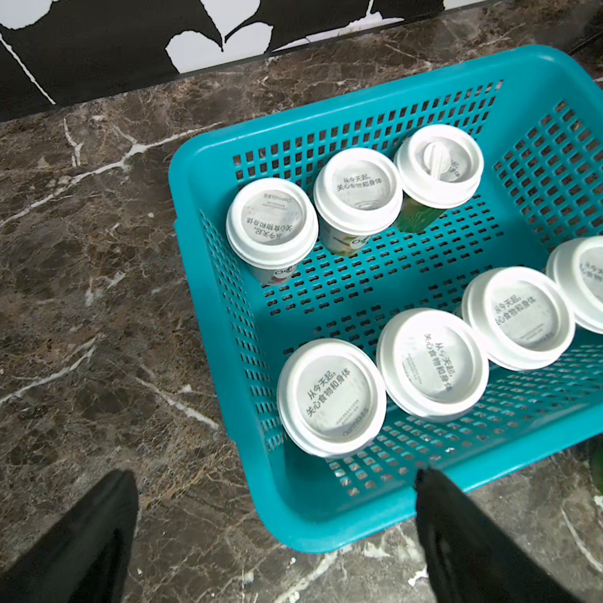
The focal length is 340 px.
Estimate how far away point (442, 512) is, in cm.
8.0
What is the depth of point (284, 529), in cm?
17.0
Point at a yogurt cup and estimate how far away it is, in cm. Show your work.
Pixel: (272, 218)
Edges: (242, 188), (300, 260)
Apparent size = √((300 - 242)² + (260 - 188)²) = 92 px
True size ≈ 7.2 cm
Depth = focal length × true size / apparent size = 340 × 7.2 / 92 = 26.6 cm
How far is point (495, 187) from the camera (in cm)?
36.4
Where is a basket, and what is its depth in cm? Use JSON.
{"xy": [577, 177], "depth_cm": 29.2}
